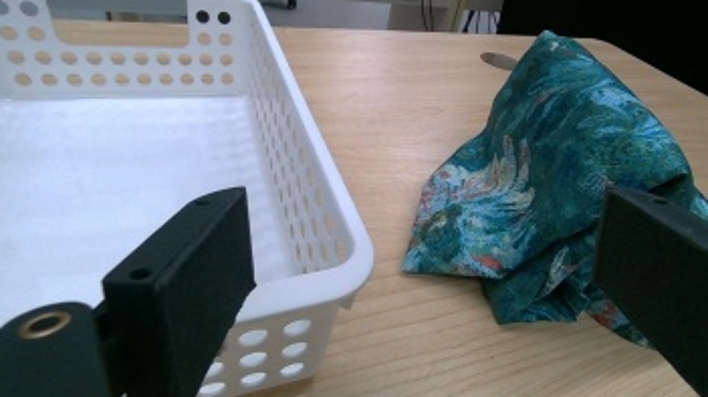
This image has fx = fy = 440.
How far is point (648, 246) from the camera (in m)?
0.08
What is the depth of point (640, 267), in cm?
8.3
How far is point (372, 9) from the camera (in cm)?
231.7
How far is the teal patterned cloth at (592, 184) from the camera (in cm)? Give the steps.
Actual size ≈ 11.4 cm
Opposite edges: (499, 321), (644, 108)
Size in pixels = √((644 − 499)² + (321 − 108)²) = 258 px
Depth = focal length × actual size ÷ size in pixels = 440 × 11.4 ÷ 258 = 19.4 cm
